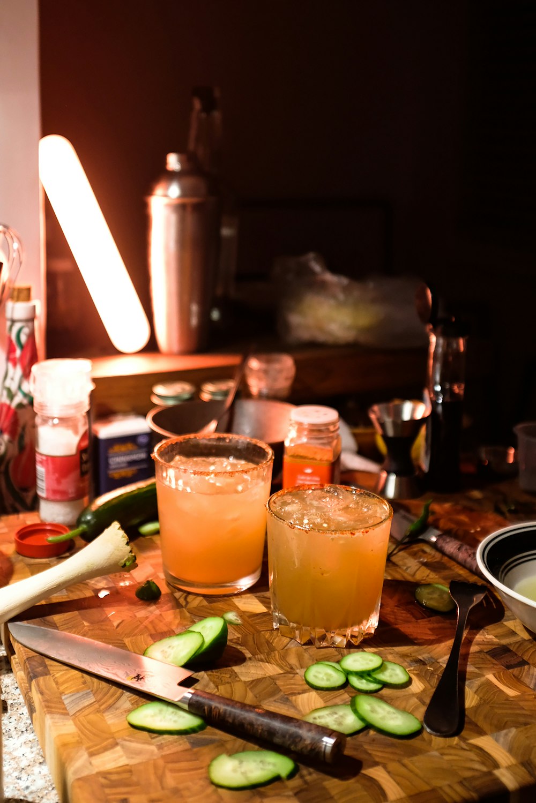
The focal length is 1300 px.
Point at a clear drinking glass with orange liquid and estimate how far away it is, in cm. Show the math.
Pixel: (212, 510)
Edge pixels: (212, 593), (214, 434)
Size in the image = √((214 − 212)² + (593 − 434)²) = 159 px
True size ≈ 11.9 cm
Depth = focal length × true size ÷ size in the image = 1300 × 11.9 ÷ 159 = 97.3 cm
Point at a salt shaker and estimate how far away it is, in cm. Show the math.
Pixel: (61, 437)
Edge pixels: (61, 359), (62, 523)
Size in the image = √((62 − 61)² + (523 − 359)²) = 164 px
True size ≈ 13.7 cm
Depth = focal length × true size ÷ size in the image = 1300 × 13.7 ÷ 164 = 108.6 cm
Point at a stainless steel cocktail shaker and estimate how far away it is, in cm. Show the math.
Pixel: (183, 253)
Edge pixels: (181, 352), (184, 154)
Size in the image = √((184 − 181)² + (352 − 154)²) = 198 px
True size ≈ 20.9 cm
Depth = focal length × true size ÷ size in the image = 1300 × 20.9 ÷ 198 = 137.2 cm
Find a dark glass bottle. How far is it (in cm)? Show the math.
Pixel: (229, 216)
Edge pixels: (202, 86), (229, 322)
Size in the image = √((229 − 202)² + (322 − 86)²) = 238 px
True size ≈ 27.0 cm
Depth = focal length × true size ÷ size in the image = 1300 × 27.0 ÷ 238 = 147.5 cm
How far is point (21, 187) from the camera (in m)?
1.18
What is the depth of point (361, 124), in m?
1.73
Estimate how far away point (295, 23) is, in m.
1.62
